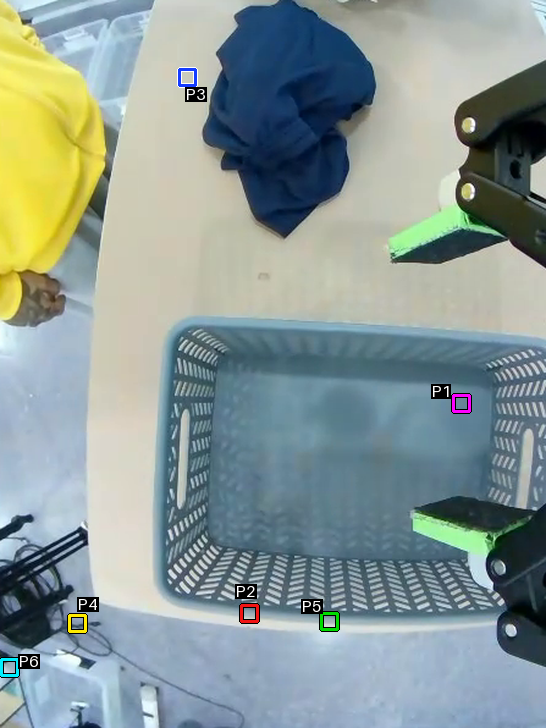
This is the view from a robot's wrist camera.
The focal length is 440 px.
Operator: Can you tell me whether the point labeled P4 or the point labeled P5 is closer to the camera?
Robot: The point labeled P5
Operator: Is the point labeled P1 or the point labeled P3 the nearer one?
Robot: The point labeled P1
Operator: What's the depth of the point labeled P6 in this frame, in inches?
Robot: 48.9 inches
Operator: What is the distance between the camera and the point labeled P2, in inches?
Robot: 11.8 inches
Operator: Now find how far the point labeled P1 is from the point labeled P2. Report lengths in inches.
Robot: 11.0 inches
